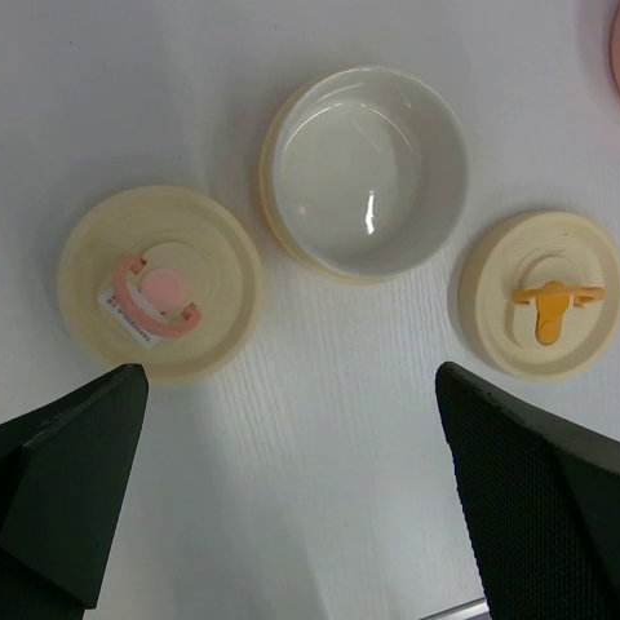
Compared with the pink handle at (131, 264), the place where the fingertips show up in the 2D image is lower.
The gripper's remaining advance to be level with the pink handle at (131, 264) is 11.5 centimeters.
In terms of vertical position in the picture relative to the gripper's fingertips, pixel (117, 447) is further down.
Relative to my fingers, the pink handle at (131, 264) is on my left.
